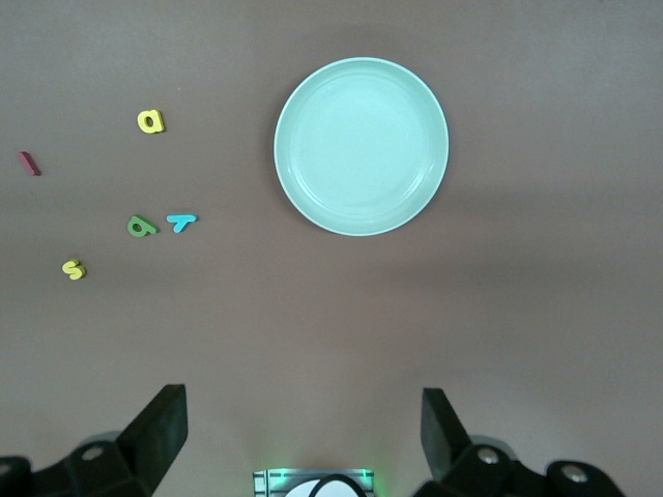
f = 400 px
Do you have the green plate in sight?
Yes
